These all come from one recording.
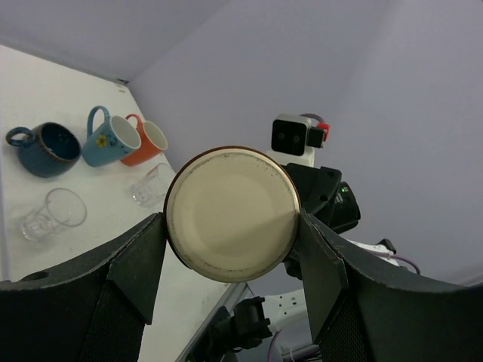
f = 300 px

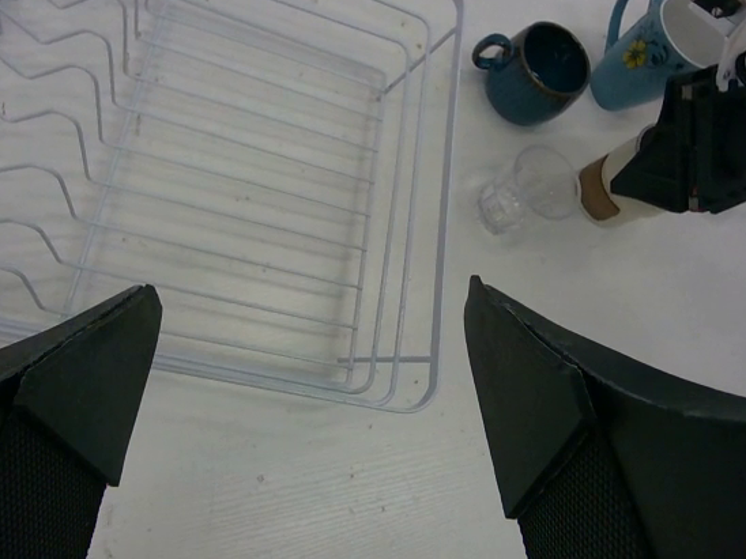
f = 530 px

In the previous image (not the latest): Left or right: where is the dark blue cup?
left
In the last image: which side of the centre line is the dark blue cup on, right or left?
right
